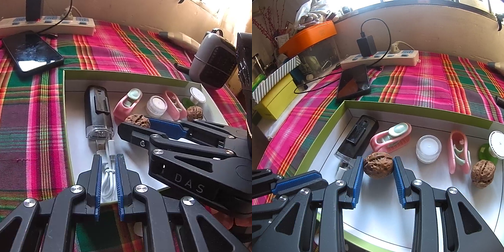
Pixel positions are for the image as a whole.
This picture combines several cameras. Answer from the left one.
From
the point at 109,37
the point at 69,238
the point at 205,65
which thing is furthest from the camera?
the point at 109,37

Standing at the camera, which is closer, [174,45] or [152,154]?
[152,154]

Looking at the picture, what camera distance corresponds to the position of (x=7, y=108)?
14.0 centimetres

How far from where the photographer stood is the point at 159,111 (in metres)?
0.20

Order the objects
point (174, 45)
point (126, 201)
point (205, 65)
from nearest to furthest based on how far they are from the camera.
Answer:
point (126, 201)
point (205, 65)
point (174, 45)

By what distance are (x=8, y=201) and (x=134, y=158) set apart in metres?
0.14

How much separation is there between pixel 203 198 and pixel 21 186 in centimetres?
14.2

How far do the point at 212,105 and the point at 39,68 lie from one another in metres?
0.29

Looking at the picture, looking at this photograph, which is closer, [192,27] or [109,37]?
[109,37]

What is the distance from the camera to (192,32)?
0.55 m

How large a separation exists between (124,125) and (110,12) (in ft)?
1.51

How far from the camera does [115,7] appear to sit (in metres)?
0.40

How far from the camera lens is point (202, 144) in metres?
0.14

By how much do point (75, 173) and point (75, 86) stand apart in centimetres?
10.8

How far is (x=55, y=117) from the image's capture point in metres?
0.16

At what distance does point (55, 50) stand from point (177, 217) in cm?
27.5

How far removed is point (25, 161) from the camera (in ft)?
0.39

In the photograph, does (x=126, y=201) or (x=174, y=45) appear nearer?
(x=126, y=201)

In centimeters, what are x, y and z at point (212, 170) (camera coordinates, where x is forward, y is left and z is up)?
(7.5, -5.0, -2.6)

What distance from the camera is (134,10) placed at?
0.42 m

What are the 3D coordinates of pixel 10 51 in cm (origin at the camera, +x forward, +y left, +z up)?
(18.4, 19.5, 13.0)

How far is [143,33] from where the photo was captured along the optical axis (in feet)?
1.44

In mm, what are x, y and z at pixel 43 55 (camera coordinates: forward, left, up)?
(201, 131, 115)
